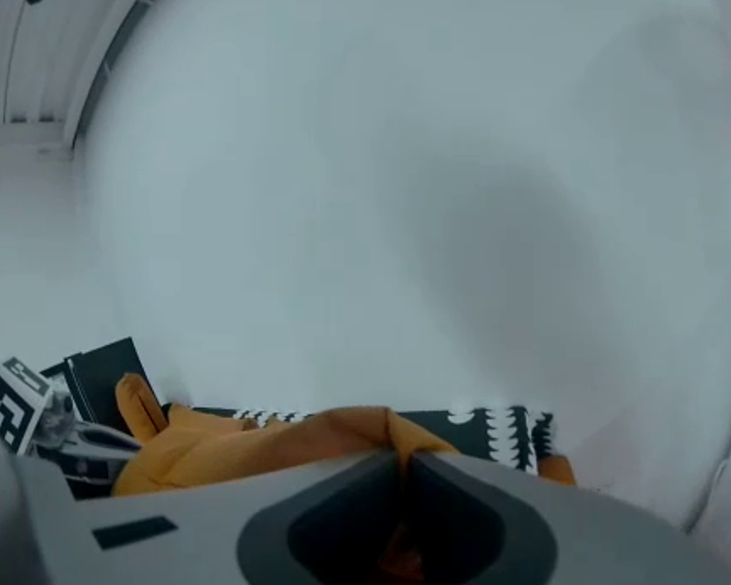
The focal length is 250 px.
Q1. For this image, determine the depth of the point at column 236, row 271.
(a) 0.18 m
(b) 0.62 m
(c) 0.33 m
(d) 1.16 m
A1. b

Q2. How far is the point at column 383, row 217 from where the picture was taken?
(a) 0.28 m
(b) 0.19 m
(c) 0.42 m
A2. c

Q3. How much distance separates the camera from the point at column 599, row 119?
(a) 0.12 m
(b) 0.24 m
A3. b

